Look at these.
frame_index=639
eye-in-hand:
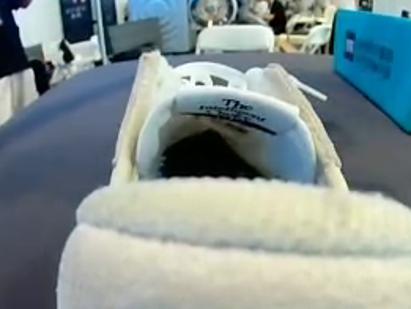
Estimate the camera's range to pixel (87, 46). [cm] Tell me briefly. Somewhere near 392.7 centimeters.
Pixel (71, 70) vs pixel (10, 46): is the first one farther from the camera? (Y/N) Y
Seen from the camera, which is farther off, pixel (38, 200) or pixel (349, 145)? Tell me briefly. Pixel (349, 145).
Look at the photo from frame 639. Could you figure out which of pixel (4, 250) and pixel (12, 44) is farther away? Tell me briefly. pixel (12, 44)
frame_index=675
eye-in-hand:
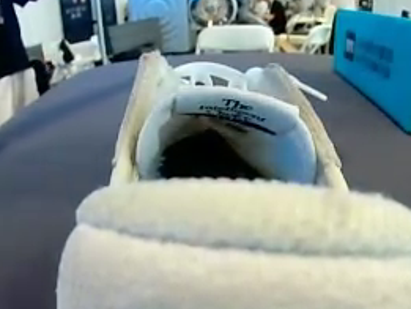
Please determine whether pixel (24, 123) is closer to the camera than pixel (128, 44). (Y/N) Y
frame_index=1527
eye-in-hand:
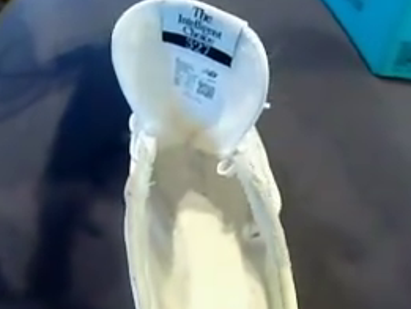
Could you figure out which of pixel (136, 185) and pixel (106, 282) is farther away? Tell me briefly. Probably pixel (106, 282).
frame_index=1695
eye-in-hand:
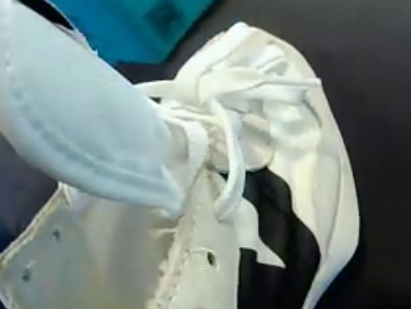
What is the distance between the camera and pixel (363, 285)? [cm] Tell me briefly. 17.1 centimeters, roughly.
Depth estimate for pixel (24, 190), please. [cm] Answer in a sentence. It's 38.3 centimeters away.
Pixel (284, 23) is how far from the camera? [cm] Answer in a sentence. The camera is 31.6 centimeters from pixel (284, 23).
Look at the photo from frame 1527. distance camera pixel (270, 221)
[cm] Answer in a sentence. The camera is 14.9 centimeters from pixel (270, 221).
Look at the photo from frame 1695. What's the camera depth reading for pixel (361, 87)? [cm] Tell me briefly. About 24.1 centimeters.
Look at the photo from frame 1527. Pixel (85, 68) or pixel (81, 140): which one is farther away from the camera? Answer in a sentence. Pixel (85, 68), it's more distant.
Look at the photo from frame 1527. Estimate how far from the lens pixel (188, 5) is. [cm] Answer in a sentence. I'd say 13.1 centimeters.
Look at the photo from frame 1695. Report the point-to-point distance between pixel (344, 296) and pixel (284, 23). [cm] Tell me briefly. Looks like 26.4 centimeters.
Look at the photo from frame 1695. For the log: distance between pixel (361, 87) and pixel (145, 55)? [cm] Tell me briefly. Close to 22.6 centimeters.
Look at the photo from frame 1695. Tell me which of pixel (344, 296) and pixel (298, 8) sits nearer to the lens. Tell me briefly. Pixel (344, 296), by the look of it.
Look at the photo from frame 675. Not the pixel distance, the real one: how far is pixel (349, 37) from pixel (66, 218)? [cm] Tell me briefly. approx 54.5 centimeters
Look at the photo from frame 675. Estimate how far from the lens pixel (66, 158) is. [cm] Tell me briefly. Estimated at 35.0 centimeters.
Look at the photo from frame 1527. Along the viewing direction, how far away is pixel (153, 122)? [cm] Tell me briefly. Estimated at 17.4 centimeters.
